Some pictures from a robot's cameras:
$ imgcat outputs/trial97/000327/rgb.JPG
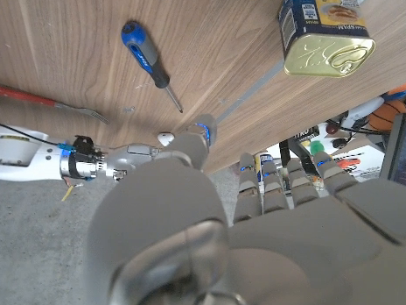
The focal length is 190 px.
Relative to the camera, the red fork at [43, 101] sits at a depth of 45.4 cm.
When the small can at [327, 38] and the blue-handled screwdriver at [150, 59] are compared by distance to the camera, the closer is the small can.
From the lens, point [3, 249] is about 68.9 cm away.
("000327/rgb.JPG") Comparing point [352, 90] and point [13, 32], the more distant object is point [352, 90].
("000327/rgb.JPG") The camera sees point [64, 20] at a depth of 30.1 cm.
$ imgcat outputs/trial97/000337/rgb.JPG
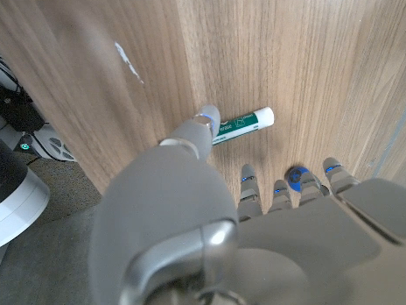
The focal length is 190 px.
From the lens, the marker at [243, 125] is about 18.7 cm away.
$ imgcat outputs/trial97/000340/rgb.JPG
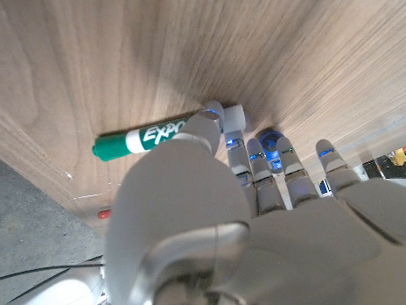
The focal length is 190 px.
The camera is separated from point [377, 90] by 17.5 cm.
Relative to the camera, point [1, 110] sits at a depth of 12.8 cm.
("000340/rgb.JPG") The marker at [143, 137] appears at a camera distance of 15.6 cm.
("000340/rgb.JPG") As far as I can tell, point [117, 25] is 9.2 cm from the camera.
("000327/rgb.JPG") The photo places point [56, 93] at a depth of 44.8 cm.
